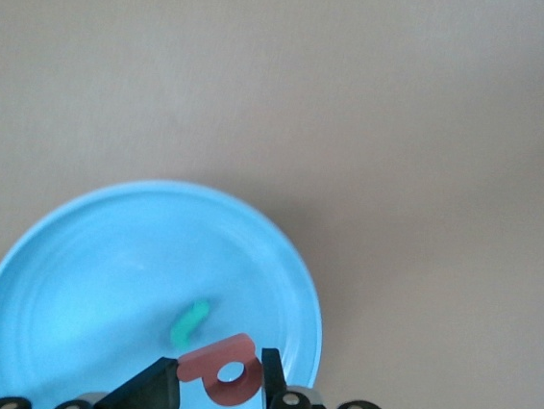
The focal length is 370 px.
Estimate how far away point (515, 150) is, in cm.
27.1
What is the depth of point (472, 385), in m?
0.291
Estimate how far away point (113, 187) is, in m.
0.223
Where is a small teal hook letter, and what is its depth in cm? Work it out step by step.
Location: (189, 321)
Edge pixels: (173, 346), (203, 300)
Span in the image = √((203 - 173)² + (346 - 300)²) = 55 px
True span ≈ 3.4 cm
Distance = focal length × true span / span in the image = 370 × 3.4 / 55 = 22.9 cm
